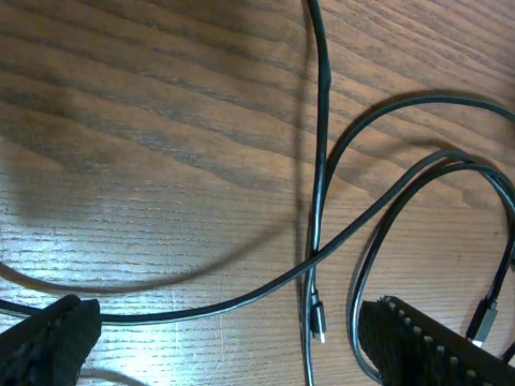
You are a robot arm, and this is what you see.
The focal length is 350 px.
- required lateral move for the black USB plug @ column 485, row 312: right
- forward fingertip travel left to the black USB plug @ column 485, row 312 (cm): 12.8
